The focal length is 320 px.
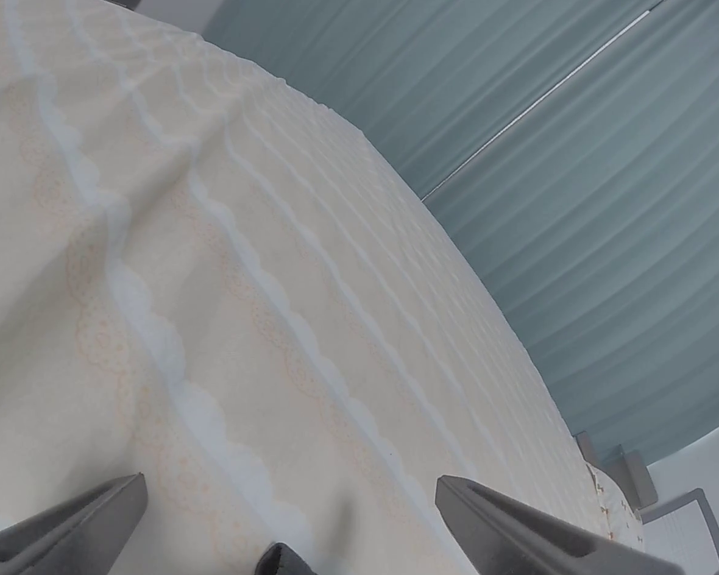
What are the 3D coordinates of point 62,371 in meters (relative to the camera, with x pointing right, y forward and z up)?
(-0.084, 0.063, -0.022)

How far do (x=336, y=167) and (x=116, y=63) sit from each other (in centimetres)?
31.0

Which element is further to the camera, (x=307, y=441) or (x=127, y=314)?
(x=307, y=441)

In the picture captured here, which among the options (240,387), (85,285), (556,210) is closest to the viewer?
(85,285)

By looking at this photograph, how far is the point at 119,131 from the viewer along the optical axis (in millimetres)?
140

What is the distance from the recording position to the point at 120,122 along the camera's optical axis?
145 millimetres

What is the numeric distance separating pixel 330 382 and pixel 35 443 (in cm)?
13.1

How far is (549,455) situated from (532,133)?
115.7cm

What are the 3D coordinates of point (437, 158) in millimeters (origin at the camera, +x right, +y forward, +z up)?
(335, 1304, 534)

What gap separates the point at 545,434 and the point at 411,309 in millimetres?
502

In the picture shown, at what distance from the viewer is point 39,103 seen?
0.10 m

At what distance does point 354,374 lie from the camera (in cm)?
17.9

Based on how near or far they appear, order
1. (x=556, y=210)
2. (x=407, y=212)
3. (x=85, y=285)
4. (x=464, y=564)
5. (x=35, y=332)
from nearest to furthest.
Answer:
(x=35, y=332) → (x=85, y=285) → (x=464, y=564) → (x=407, y=212) → (x=556, y=210)

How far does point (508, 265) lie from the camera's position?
51.35 inches

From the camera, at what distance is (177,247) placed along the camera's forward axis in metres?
0.13

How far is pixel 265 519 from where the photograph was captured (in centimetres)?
8.7

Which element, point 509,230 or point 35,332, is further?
point 509,230

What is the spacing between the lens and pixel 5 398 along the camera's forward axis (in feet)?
0.15

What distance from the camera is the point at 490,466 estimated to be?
0.26 m

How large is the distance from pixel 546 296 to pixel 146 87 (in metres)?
1.44

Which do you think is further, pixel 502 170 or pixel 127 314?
pixel 502 170

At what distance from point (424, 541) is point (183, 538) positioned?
0.13 meters

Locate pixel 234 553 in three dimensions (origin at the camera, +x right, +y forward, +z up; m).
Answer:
(-0.035, 0.071, -0.082)
